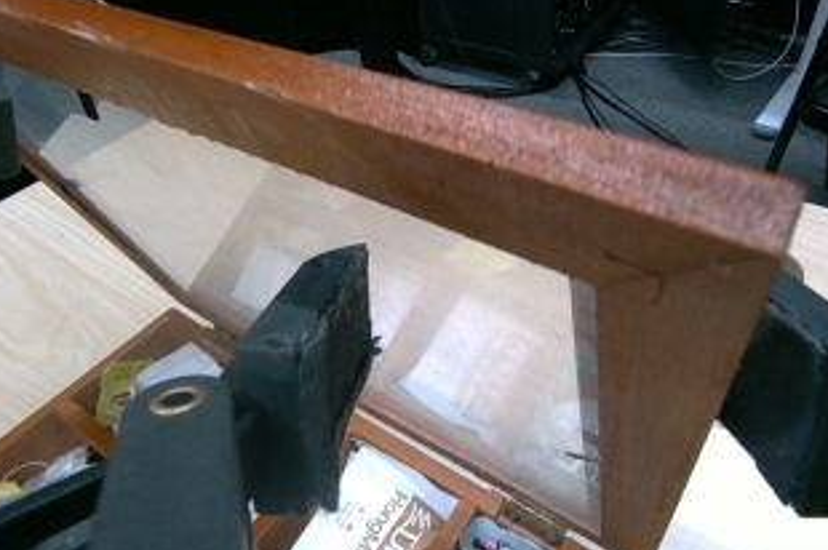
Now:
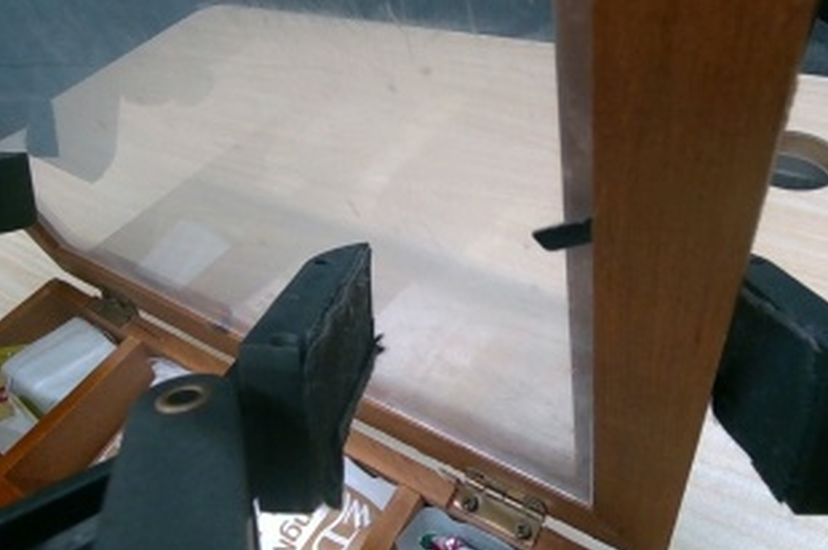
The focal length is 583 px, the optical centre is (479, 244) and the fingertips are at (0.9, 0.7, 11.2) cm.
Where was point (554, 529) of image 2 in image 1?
[573, 539]
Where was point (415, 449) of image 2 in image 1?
[473, 474]
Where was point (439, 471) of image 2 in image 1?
[491, 491]
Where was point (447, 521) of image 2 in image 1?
[493, 528]
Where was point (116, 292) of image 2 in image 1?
[222, 325]
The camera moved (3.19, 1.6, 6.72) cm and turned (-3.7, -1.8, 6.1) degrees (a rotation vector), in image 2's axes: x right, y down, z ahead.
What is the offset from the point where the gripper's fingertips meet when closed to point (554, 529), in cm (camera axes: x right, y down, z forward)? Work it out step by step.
Match in image 1: (573, 539)
Lens distortion: small
Corrected for the turn = (573, 539) rotated by (3.7, 1.8, -6.1) degrees = (617, 483)
Parallax in x = 617 - 554 = 63 px
Pixels from centre = 617 - 479 = 138 px
Depth = (focal length * move right - pixels from centre * move ahead) / parallax = (583 * 3.19 - 138 * 6.72) / 63 = (1859.77 - 927.36) / 63 = 932.41 / 63 = 14.8 cm
Right of the camera = (x - centre x) * depth / focal length = (554 - 479) * 14.8 / 583 = 1.9 cm
Down from the camera = (y - centre y) * depth / focal length = (529 - 244) * 14.8 / 583 = 7.2 cm
Offset = (right, down, depth) - fingertips = (1.9, 7.2, 14.8) - (0.9, 0.7, 11.2) = (1.0, 6.5, 3.6) cm
Would the fingertips close on that exact spot? no
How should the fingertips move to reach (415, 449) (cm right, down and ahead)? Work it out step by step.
Match in image 1: (473, 474)
Lens distortion: small
Corrected for the turn = (473, 474) rotated by (3.7, 1.8, -6.1) degrees = (513, 430)
Parallax in x = 513 - 415 = 98 px
Pixels from centre = 513 - 479 = 34 px
Depth = (focal length * move right - pixels from centre * move ahead) / parallax = (583 * 3.19 - 34 * 6.72) / 98 = (1859.77 - 228.48) / 98 = 1631.29 / 98 = 16.6 cm
Right of the camera = (x - centre x) * depth / focal length = (415 - 479) * 16.6 / 583 = -1.8 cm
Down from the camera = (y - centre y) * depth / focal length = (449 - 244) * 16.6 / 583 = 5.8 cm
Offset = (right, down, depth) - fingertips = (-1.8, 5.8, 16.6) - (0.9, 0.7, 11.2) = (-2.7, 5.1, 5.4) cm
Would the fingertips close on that exact spot? no
